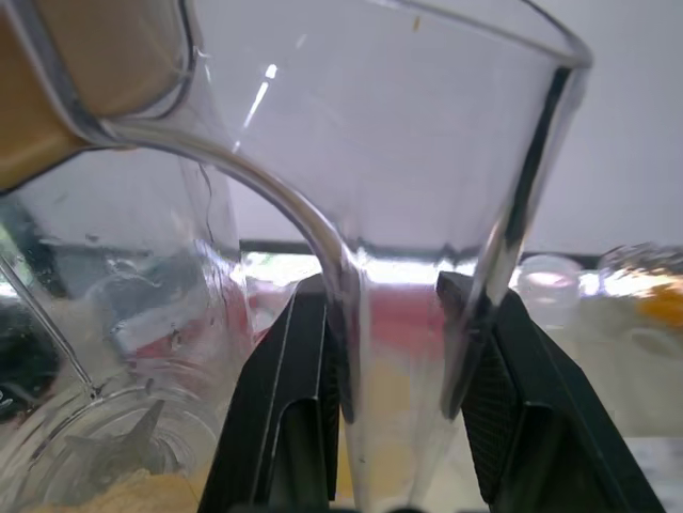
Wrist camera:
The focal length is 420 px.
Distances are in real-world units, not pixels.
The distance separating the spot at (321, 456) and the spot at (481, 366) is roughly 3.1 centimeters.
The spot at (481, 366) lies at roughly 7.1 centimeters from the camera.
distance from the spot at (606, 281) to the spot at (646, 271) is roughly 4.5 centimeters
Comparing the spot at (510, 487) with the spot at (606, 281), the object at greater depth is the spot at (606, 281).
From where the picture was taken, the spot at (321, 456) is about 7.0 centimeters away.
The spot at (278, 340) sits 6.8 centimeters from the camera.
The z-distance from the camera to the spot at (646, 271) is 48.7 centimeters.
